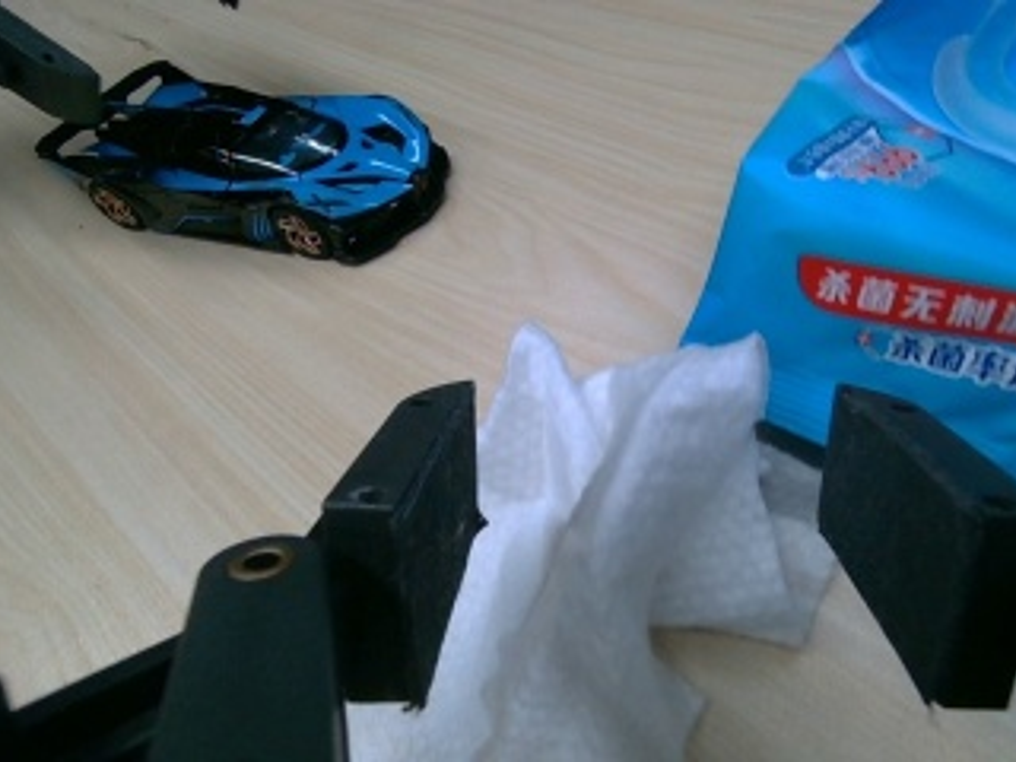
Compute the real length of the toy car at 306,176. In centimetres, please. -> 15.5 cm
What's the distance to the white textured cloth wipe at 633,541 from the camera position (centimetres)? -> 11.8 cm
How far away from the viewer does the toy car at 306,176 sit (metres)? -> 0.236 m
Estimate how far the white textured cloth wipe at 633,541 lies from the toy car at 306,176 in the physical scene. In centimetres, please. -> 18.5 cm
